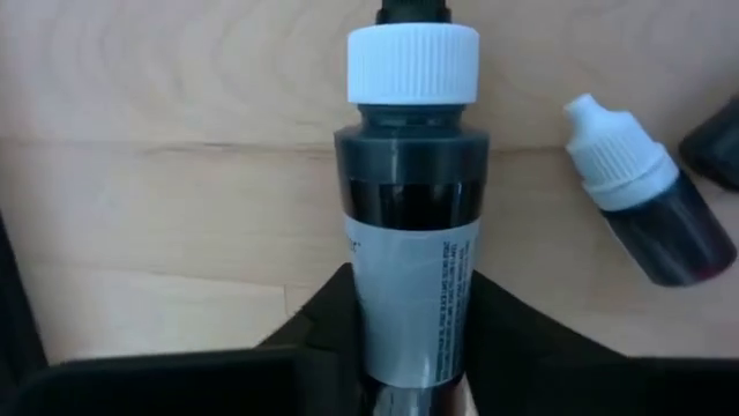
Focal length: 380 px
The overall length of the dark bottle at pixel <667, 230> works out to 4.5 cm.
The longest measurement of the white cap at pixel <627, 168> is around 2.5 cm.
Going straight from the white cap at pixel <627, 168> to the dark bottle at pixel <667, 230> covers 1.6 cm.
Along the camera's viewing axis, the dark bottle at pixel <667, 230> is 7.5 cm out.
